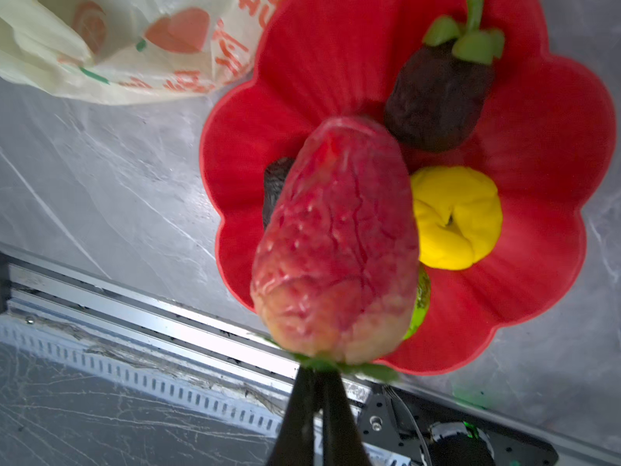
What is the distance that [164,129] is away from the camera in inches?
8.71

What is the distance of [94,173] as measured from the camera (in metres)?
0.242

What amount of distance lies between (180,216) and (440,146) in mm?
223

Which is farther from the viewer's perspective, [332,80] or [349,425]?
[332,80]

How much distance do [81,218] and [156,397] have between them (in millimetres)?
216

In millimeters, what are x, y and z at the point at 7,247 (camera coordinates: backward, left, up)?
(-283, 330, -15)

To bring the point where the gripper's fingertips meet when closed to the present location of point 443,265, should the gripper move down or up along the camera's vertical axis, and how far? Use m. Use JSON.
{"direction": "up", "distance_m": 0.030}

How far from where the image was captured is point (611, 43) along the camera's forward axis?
16.9 centimetres

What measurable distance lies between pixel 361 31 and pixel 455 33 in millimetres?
51

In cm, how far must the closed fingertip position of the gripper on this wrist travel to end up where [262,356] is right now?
21.2

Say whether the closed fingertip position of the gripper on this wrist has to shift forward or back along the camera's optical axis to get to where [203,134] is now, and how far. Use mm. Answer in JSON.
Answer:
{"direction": "forward", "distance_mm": 70}

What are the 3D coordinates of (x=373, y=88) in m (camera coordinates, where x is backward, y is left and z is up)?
(-0.187, -0.045, 0.097)

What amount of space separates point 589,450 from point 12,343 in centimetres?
66.6

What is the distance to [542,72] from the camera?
0.471ft

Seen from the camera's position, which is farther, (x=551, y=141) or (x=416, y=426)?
(x=416, y=426)

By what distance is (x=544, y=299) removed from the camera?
17.7 cm

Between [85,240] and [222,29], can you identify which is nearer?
[222,29]

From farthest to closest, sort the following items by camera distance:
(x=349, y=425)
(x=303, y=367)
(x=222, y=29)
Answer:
(x=222, y=29), (x=303, y=367), (x=349, y=425)

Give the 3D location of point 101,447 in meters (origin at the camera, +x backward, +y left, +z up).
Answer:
(-0.370, 0.293, -0.281)

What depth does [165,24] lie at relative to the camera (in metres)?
0.187

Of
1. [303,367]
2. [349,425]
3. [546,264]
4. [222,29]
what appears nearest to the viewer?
[349,425]

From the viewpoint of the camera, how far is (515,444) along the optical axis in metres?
0.270

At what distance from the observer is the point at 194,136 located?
0.220 meters

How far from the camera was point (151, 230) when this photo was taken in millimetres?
255

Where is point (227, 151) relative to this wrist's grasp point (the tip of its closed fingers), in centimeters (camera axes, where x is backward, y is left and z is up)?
(-8.2, 5.7, 10.1)

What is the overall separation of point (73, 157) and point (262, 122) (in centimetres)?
19.7

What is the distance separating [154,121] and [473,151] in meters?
0.257
